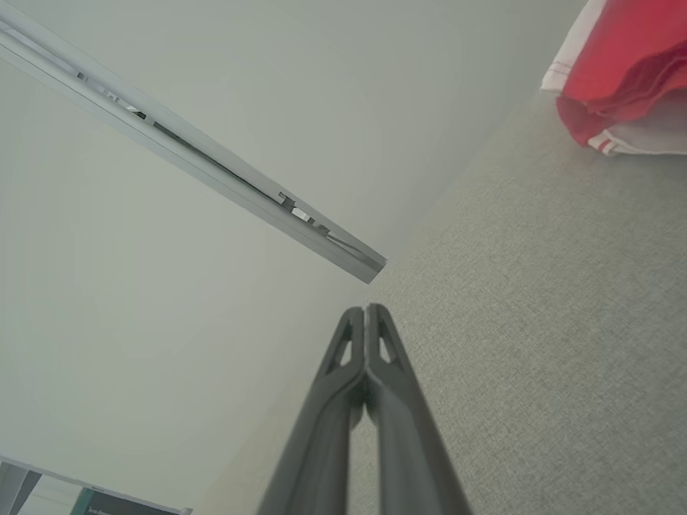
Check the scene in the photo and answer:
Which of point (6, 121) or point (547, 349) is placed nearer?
point (547, 349)

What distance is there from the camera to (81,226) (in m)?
0.64

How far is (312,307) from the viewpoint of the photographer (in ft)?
2.55

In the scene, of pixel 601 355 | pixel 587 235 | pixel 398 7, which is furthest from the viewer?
pixel 398 7

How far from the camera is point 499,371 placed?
0.21m

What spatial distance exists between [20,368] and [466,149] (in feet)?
3.27

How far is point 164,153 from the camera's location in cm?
58.0

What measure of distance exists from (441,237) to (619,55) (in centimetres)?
20.5

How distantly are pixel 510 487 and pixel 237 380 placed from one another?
0.78 metres

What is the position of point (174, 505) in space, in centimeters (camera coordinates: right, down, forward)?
(-48.0, 70.4, 104.9)

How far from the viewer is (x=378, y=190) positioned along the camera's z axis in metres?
0.66

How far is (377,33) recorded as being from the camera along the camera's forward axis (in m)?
0.54

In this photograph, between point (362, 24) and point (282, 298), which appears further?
point (282, 298)

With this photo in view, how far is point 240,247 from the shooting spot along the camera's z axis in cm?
69.7

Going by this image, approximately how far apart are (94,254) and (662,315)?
78.1cm

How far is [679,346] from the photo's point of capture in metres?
0.15

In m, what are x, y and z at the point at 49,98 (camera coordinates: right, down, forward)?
(-0.429, -0.232, 0.537)
